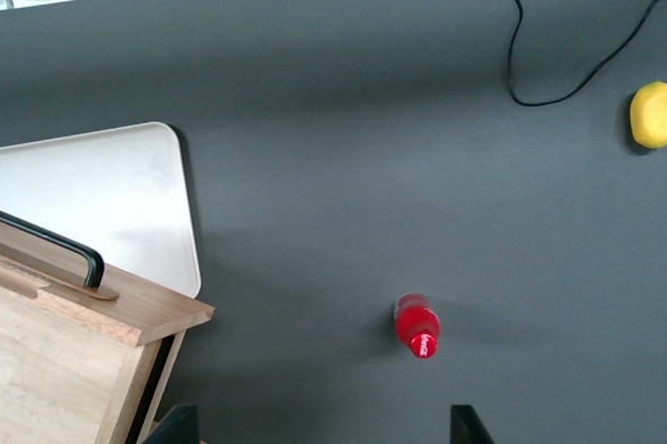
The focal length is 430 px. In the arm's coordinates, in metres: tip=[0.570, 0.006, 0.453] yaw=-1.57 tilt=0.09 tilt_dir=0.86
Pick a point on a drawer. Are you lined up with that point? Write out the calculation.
Drawer: at (52, 366)
Where the gripper would land: (364, 280)
Error right in the picture ≈ -0.318 m
Error up in the picture ≈ -0.066 m
Picture right, in the arm's axes = (cos(yaw), sin(yaw)) = (cos(-1.57), sin(-1.57)) = (0.001, -1.000)
Picture up, in the arm's axes = (-sin(yaw), cos(yaw)) = (1.000, 0.001)
Move = error right × picture right + error up × picture up = -0.318 × (0.001, -1.000) + (-0.066) × (1.000, 0.001) = (-0.066, 0.318) m
New position = tip + move = (0.570, 0.006) + (-0.066, 0.318) = (0.504, 0.324) m
Length of the move = √((-0.066)² + 0.318²) = 0.325 m
Lined up (within 0.02 m)? 0.325 ≥ 0.02, so no
